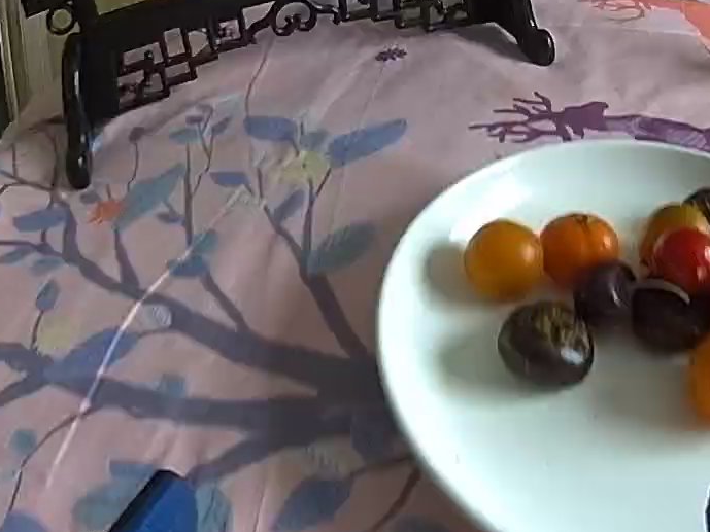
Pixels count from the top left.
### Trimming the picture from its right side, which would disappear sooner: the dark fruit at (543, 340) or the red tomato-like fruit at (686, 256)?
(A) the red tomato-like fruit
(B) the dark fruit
(A) the red tomato-like fruit

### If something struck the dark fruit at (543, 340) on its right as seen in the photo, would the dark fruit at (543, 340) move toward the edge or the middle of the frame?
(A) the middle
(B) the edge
(A) the middle

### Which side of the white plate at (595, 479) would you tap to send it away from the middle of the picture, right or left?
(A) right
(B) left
(B) left

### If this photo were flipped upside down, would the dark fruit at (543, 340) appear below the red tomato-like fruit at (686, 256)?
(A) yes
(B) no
(B) no

